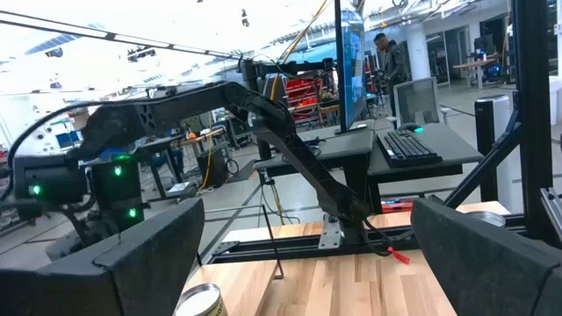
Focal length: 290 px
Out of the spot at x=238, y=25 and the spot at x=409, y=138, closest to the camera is the spot at x=409, y=138.
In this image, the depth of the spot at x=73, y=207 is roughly 0.35 metres.
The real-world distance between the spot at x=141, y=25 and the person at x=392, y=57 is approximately 3.42 metres.
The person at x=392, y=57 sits 3.88 metres from the camera.
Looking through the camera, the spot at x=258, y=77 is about 1.09 metres away.
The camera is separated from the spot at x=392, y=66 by 3.89 metres.
